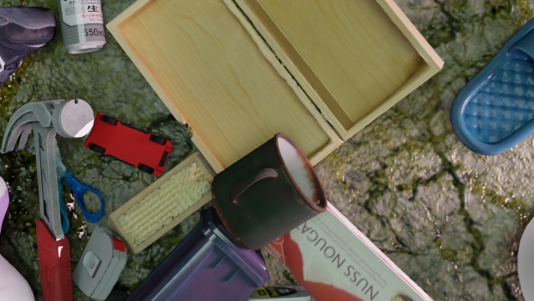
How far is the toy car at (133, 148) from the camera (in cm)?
79.8
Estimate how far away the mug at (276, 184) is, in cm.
71.7
